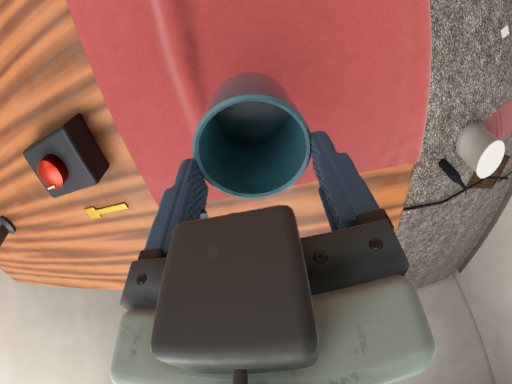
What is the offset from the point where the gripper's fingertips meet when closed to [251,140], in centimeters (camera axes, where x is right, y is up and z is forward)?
(-0.4, 2.8, 6.2)

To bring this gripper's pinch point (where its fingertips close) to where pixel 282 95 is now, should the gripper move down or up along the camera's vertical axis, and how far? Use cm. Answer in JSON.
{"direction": "up", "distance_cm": 4.0}

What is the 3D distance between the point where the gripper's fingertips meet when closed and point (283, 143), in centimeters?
5.0

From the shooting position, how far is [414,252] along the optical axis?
1948 millimetres

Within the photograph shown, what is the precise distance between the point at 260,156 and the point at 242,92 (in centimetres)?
8.1

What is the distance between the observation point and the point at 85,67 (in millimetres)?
225

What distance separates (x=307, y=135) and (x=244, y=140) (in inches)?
3.55

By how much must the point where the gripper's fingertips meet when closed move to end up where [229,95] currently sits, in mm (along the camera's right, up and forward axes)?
(-15, 36, -27)

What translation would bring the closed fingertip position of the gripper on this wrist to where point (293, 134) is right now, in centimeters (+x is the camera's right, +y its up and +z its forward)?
(2.9, 2.5, 2.4)

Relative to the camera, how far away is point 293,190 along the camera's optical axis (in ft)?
1.223

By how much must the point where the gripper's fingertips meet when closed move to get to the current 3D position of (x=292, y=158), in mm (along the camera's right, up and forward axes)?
(27, 5, 16)

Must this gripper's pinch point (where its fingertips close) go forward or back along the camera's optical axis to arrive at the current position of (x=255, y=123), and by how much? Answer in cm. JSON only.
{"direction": "forward", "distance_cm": 5.0}

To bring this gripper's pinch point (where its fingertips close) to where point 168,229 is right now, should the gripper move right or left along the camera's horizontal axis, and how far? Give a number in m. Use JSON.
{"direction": "left", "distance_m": 0.040}

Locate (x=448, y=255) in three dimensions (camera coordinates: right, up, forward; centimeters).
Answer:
(226.6, -74.8, 210.9)

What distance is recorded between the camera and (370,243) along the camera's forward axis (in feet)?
0.215

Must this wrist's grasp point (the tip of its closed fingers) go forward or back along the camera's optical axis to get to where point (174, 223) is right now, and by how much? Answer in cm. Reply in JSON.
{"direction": "back", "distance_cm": 4.9}

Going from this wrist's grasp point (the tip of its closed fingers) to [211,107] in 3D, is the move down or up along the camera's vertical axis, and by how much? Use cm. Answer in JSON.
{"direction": "up", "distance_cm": 2.9}

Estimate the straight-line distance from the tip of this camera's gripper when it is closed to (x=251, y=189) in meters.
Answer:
0.025

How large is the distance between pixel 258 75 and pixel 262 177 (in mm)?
80

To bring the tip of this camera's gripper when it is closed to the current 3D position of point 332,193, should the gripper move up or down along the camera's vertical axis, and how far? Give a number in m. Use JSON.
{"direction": "down", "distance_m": 0.021}
